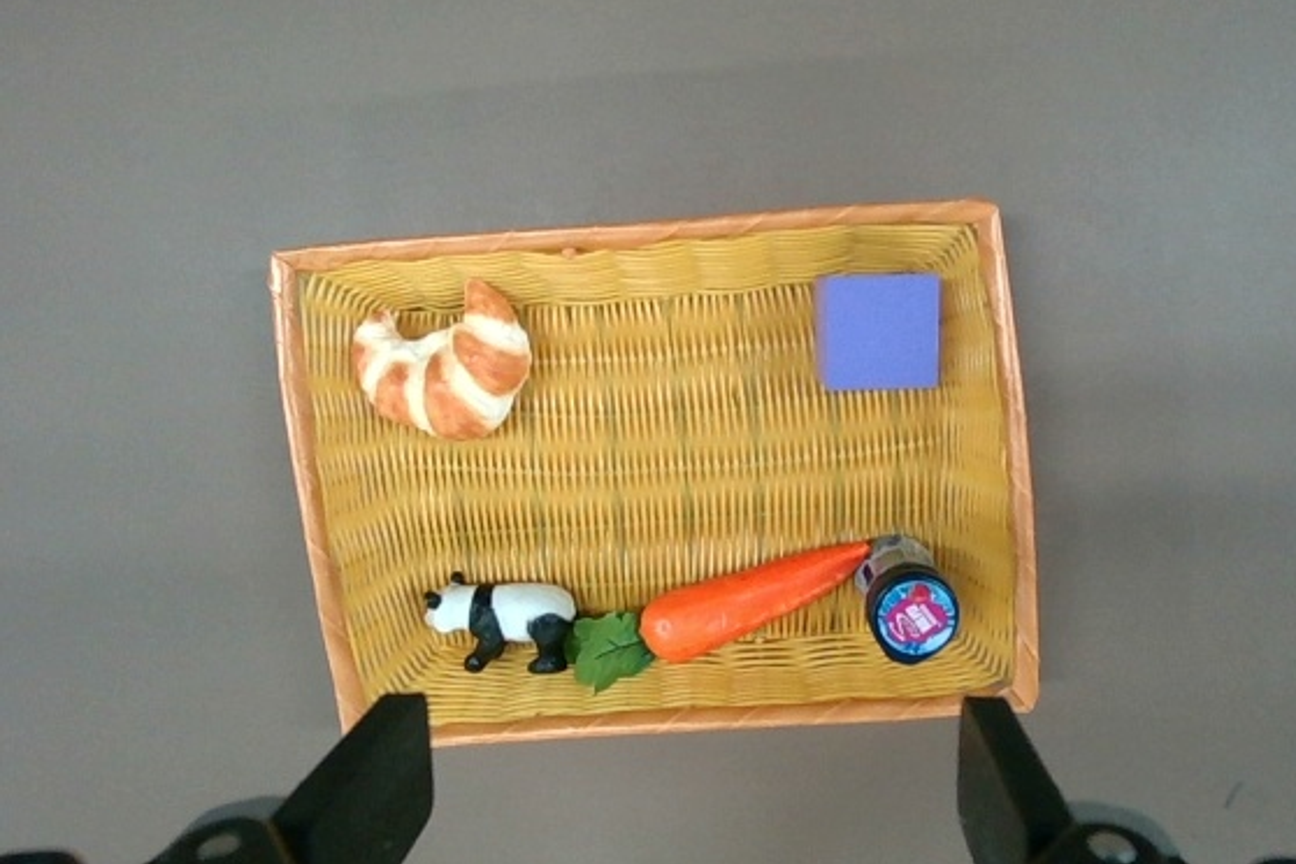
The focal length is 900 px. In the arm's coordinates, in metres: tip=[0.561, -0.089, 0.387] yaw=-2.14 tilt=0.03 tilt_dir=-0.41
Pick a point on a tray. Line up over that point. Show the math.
Tray: at (649, 233)
Where the gripper would land: (737, 473)
Gap right in the picture ≈ -0.042 m
Gap up in the picture ≈ 0.137 m
Picture right, in the arm's axes = (cos(yaw), sin(yaw)) = (cos(-2.14), sin(-2.14)) = (-0.539, -0.842)
Picture up, in the arm's axes = (-sin(yaw), cos(yaw)) = (0.842, -0.539)
Move = gap right × picture right + gap up × picture up = -0.042 × (-0.539, -0.842) + 0.137 × (0.842, -0.539) = (0.138, -0.038) m
Goal = tip + move = (0.561, -0.089) + (0.138, -0.038) = (0.699, -0.127) m
Length of the move = √(0.138² + (-0.038)²) = 0.143 m
Lined up before moving (within 0.02 m)? 0.143 ≥ 0.02, so no
